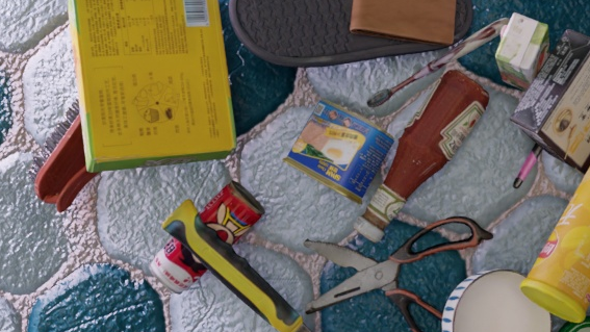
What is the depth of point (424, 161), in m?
1.013
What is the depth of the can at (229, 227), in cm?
106.8
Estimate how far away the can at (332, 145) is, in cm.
104.7
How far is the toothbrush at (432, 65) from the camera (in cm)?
107.5
